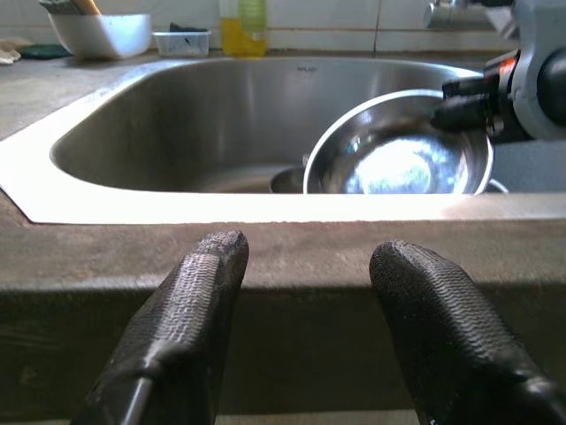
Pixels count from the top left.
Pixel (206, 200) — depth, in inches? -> It's roughly 6.3 in from the lens.
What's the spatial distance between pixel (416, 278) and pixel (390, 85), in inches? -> It's about 21.5 in.
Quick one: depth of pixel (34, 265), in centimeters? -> 11.9 cm or so.
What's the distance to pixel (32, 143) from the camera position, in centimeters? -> 22.1 cm, roughly.
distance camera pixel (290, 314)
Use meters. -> Approximately 0.121 m.
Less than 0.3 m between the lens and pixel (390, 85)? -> nope
